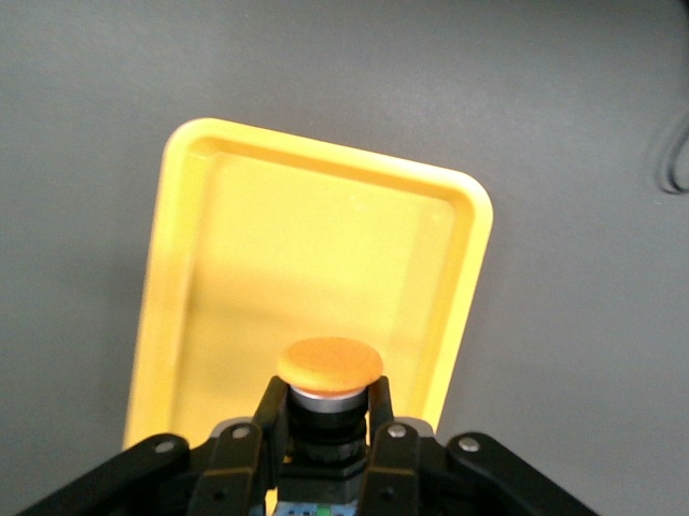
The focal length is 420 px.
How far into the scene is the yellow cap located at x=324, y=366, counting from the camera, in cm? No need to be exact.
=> Roughly 14 centimeters
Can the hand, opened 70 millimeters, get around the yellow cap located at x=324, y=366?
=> Yes
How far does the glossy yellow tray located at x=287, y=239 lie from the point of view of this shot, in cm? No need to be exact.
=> Roughly 36 centimeters
